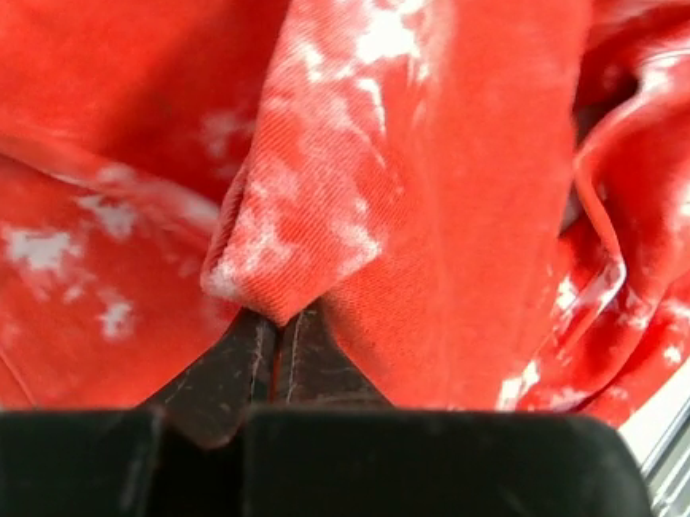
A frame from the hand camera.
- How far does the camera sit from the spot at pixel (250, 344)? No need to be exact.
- Measured from the camera, the spot at pixel (250, 344) is 11 cm away.
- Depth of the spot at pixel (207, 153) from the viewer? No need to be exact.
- Seen from the camera, the spot at pixel (207, 153) lies at a depth of 23 cm.
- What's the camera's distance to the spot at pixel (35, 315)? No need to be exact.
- The camera sees the spot at pixel (35, 315) at a depth of 21 cm.
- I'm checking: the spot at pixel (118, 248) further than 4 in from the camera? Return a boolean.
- true
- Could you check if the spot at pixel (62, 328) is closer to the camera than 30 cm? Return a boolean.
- true
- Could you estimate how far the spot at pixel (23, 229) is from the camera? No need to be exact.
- The distance from the camera to the spot at pixel (23, 229) is 20 cm.
